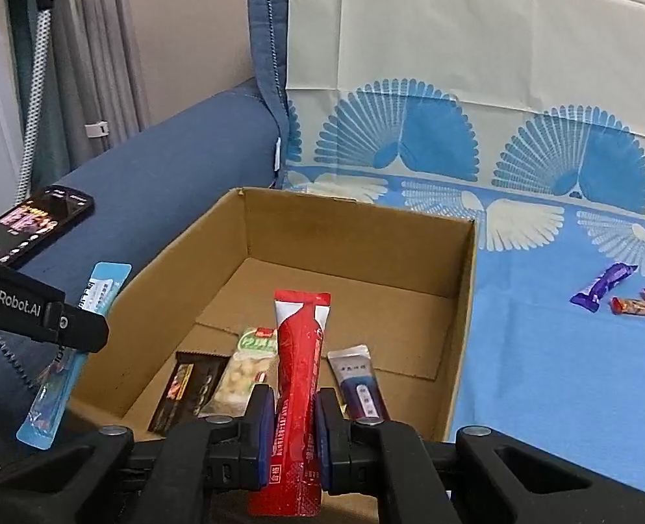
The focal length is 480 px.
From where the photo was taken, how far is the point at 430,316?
1.708ft

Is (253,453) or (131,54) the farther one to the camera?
(131,54)

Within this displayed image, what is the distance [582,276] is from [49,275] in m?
0.647

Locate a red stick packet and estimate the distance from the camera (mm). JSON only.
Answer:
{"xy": [297, 369], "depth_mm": 150}

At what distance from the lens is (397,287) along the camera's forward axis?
0.564 m

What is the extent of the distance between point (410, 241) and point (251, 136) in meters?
0.349

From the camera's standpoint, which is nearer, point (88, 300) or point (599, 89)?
point (88, 300)

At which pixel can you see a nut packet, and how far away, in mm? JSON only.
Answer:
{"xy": [252, 369], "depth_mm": 424}

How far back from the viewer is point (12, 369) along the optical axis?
34.0 cm

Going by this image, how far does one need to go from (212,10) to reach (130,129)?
14.09 inches

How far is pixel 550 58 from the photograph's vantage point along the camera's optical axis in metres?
0.655

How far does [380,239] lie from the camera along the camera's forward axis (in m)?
0.542

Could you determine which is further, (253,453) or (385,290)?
(385,290)

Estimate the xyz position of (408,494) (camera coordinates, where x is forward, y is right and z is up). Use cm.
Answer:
(6.8, 1.4, -3.5)

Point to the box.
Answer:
(463, 317)

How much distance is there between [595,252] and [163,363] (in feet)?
2.010

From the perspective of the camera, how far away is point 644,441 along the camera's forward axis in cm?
38.3

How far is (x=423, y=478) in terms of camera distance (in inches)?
2.85

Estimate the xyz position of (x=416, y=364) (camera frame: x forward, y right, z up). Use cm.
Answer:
(46.2, 9.2, -9.9)

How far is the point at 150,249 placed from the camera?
0.512 metres
